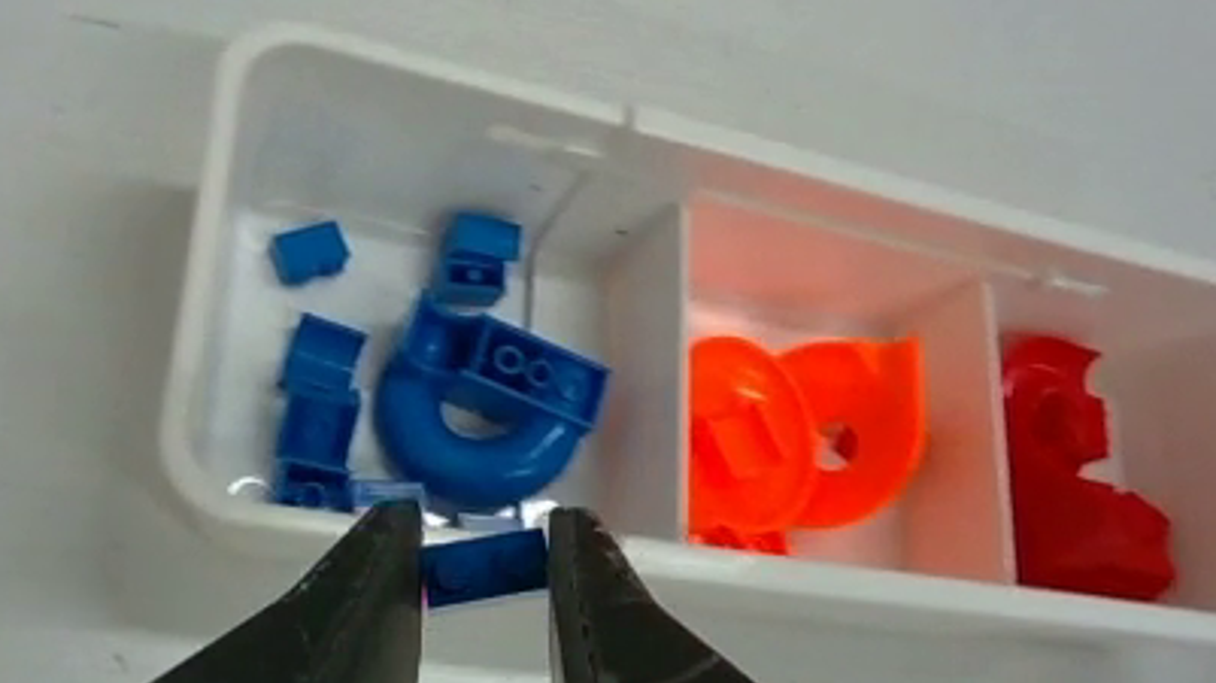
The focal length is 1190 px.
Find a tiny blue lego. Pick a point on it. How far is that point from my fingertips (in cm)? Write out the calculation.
Where the fingertips would meet: pixel (503, 532), depth ~ 14.9 cm
Tiny blue lego: pixel (477, 247), depth ~ 27.8 cm
Ahead = object depth - fingertip depth = 27.8 - 14.9 = 12.9 cm
Right of the fingertips ~ -1.1 cm
Down from the fingertips ~ -5.2 cm
Straight-line distance = sqrt(ahead**2 + right**2 + down**2) = sqrt(12.9**2 + (-1.1)**2 + (-5.2)**2) = 14.0 cm
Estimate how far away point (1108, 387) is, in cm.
33.9
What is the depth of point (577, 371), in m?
0.272
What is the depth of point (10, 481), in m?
0.242
